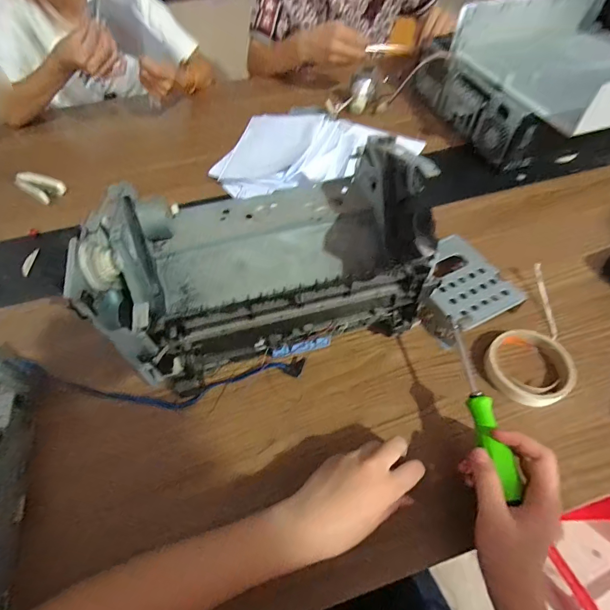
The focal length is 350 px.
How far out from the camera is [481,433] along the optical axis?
0.32 meters

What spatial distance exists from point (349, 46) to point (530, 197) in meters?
0.46

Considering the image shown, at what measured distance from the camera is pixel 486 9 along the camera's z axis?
2.161 feet

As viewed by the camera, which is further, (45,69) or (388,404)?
(45,69)

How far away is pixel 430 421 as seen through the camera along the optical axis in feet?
1.26

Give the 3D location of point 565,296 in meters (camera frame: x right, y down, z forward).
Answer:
(0.363, -0.012, 0.492)

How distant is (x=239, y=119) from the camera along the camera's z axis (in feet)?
2.65

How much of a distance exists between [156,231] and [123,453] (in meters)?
0.24

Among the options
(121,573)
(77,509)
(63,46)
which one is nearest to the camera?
(121,573)

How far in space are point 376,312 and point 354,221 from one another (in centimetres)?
13.7

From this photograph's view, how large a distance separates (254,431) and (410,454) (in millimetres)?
167

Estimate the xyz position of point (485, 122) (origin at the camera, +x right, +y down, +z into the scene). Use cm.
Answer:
(32.4, -32.8, 63.1)

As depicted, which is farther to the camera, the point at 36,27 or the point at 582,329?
the point at 36,27

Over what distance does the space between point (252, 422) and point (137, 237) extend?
231 millimetres

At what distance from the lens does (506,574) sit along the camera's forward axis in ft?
0.89

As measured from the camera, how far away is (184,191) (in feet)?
2.15

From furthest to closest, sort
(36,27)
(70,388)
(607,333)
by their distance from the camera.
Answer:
(36,27) → (607,333) → (70,388)

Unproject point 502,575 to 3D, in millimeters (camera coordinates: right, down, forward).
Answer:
(153, 210, 273)

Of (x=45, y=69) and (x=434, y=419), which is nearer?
(x=434, y=419)

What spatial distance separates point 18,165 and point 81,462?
56.6 centimetres

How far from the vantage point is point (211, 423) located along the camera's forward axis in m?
0.39

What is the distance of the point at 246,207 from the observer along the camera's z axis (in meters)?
0.47

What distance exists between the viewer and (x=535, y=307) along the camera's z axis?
46.1 centimetres
